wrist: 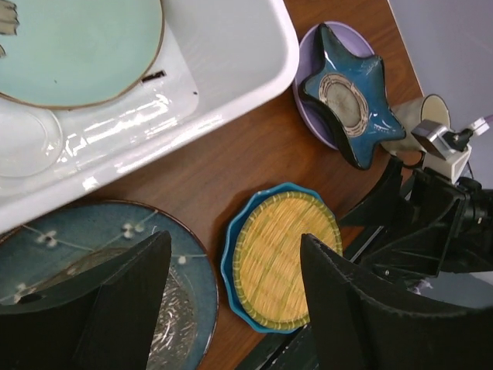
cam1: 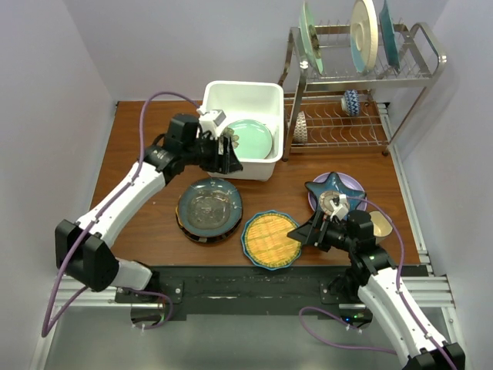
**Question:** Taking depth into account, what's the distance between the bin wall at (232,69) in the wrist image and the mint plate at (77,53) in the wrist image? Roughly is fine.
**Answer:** Approximately 15 cm.

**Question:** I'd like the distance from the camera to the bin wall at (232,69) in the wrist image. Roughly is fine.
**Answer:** Approximately 29 cm.

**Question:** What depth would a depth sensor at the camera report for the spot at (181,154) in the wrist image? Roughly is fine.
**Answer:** Approximately 36 cm.

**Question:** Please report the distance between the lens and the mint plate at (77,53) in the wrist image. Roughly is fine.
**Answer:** Approximately 29 cm.

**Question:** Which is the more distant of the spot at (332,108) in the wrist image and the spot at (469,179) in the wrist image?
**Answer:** The spot at (332,108) in the wrist image.

